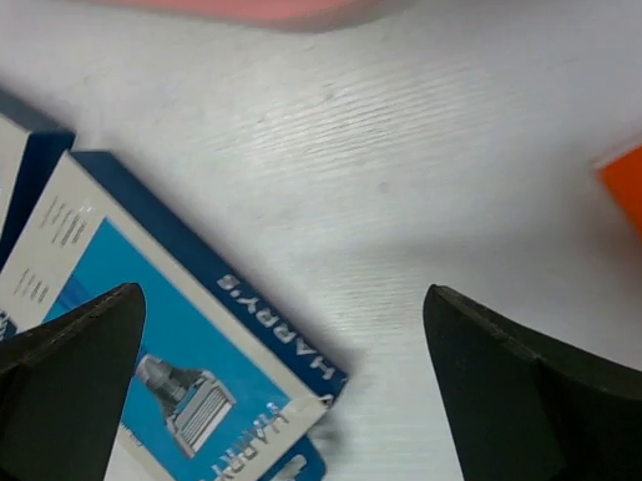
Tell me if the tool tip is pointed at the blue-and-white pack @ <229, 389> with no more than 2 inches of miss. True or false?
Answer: False
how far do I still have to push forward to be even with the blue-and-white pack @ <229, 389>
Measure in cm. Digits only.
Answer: 1.3
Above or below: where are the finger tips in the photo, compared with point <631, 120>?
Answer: Below
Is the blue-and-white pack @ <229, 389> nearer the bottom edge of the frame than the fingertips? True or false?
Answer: True
